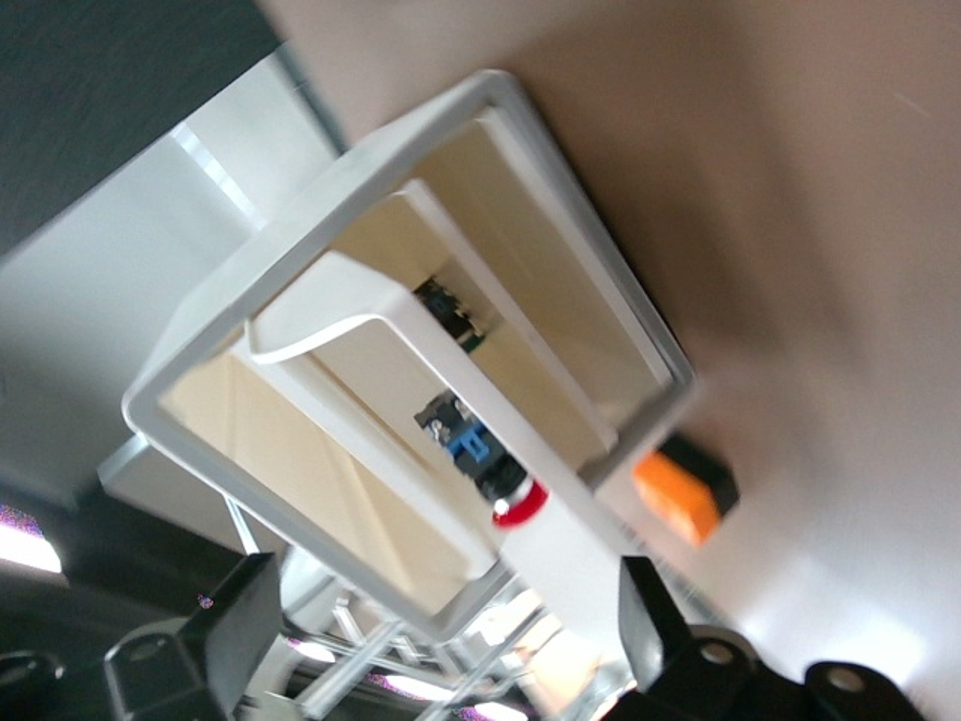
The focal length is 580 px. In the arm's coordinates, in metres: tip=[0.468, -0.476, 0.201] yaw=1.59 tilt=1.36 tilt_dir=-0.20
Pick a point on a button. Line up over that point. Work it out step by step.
Button: pixel (484, 464)
Going straight down, the gripper lands at: (880, 129)
Gap right in the picture ≈ -0.023 m
Gap up in the picture ≈ -0.137 m
Picture right, in the arm's axes = (cos(yaw), sin(yaw)) = (cos(1.59), sin(1.59)) = (-0.019, 1.000)
Picture up, in the arm's axes = (-sin(yaw), cos(yaw)) = (-1.000, -0.019)
Move = gap right * picture right + gap up * picture up = -0.023 * (-0.019, 1.000) + (-0.137) * (-1.000, -0.019) = (0.137, -0.020) m
New position = tip + move = (0.468, -0.476) + (0.137, -0.020) = (0.605, -0.496) m
Distance to move = sqrt(0.137^2 + (-0.020)^2) = 0.138 m
Lined up before moving (within 0.02 m)? 0.138 >= 0.02, so no
